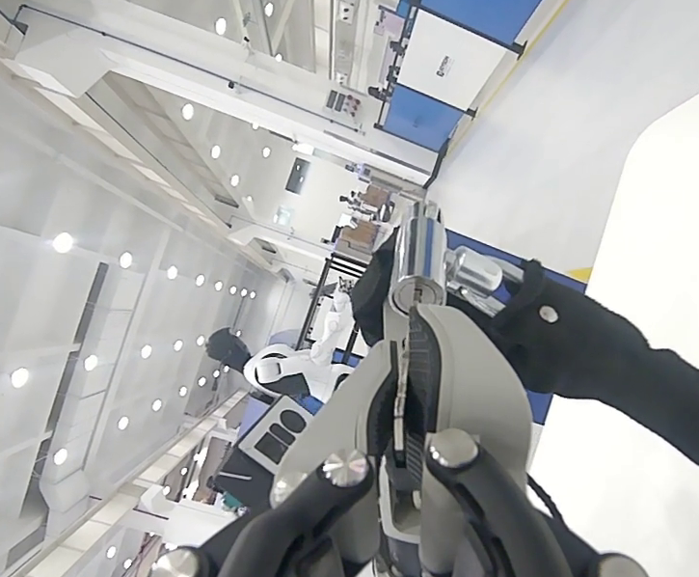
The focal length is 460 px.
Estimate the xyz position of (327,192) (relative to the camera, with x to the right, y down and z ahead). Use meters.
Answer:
(-0.238, -1.168, 5.825)

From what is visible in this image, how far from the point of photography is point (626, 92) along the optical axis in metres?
2.094

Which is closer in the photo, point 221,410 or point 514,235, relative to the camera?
point 514,235

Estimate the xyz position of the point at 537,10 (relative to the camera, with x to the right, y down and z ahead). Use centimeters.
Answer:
(146.2, -214.9, 367.2)

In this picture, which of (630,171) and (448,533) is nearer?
(448,533)

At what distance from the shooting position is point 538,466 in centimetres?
57.9

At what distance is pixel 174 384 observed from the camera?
20.268ft

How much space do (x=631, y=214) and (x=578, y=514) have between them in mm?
406

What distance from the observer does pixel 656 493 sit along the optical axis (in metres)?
0.390

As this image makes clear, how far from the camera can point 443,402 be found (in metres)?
0.099

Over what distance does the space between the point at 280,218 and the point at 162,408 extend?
9.564 feet

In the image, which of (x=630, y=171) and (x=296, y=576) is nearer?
(x=296, y=576)

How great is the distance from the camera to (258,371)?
2376 millimetres

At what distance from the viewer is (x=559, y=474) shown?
53.0 centimetres

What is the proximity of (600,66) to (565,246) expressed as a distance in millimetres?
1079

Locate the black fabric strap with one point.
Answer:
(685, 399)

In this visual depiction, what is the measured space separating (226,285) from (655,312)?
20.438 feet

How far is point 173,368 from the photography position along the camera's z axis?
621.8 centimetres
